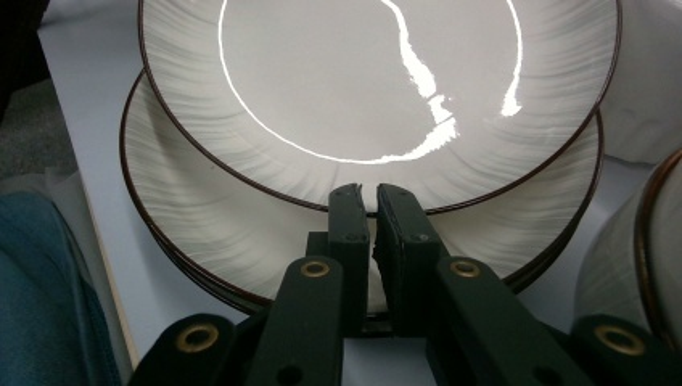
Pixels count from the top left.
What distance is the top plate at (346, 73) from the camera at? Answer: about 13.2 centimetres
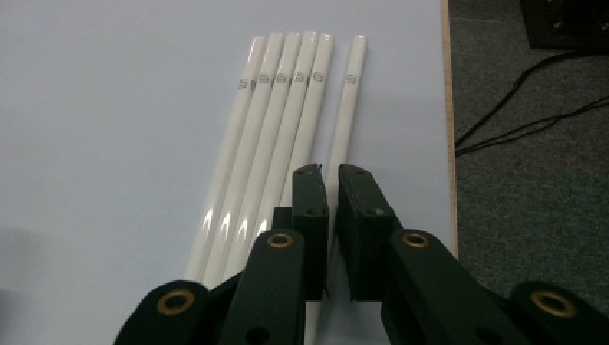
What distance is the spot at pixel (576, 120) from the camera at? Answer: about 87.1 centimetres
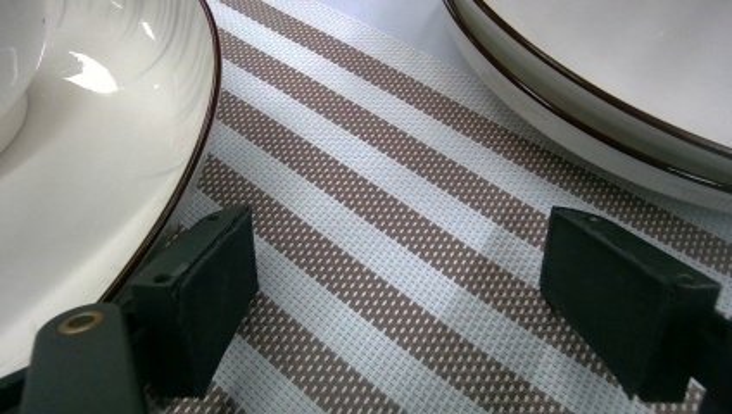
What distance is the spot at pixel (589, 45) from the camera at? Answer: about 13.5 centimetres
